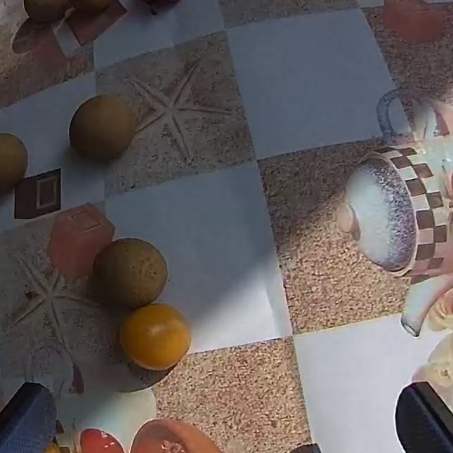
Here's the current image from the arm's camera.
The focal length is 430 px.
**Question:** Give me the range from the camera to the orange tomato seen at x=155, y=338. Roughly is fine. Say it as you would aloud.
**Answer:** Fourteen centimetres.

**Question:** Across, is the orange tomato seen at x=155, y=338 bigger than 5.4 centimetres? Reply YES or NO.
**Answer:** NO.

